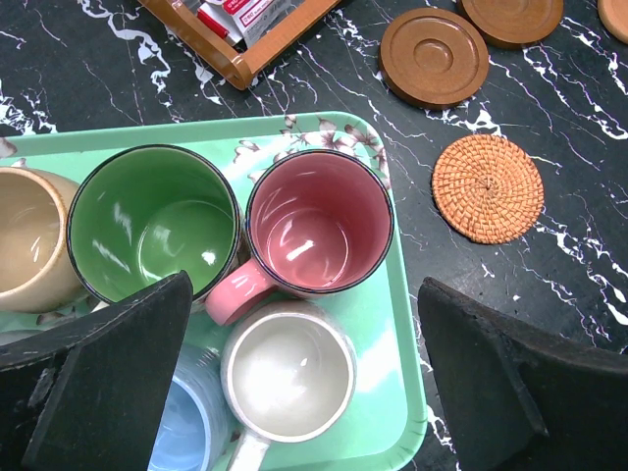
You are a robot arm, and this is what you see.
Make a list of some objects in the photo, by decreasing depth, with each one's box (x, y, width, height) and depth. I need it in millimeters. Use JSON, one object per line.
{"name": "brown wooden coaster", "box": [457, 0, 106, 49], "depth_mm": 391}
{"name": "brown wooden coaster", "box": [380, 8, 109, 101], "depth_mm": 381}
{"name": "woven rattan coaster", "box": [432, 134, 112, 109], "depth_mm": 359}
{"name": "wooden box", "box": [139, 0, 201, 90], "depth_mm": 335}
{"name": "pink mug", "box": [205, 150, 189, 175], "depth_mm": 334}
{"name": "green tray", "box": [0, 112, 427, 359], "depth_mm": 314}
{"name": "white mug", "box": [221, 300, 135, 171], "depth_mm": 306}
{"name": "green mug", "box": [67, 144, 175, 161], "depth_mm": 305}
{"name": "blue mug", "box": [148, 344, 87, 127], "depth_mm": 290}
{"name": "beige mug", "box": [0, 167, 82, 146], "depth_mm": 234}

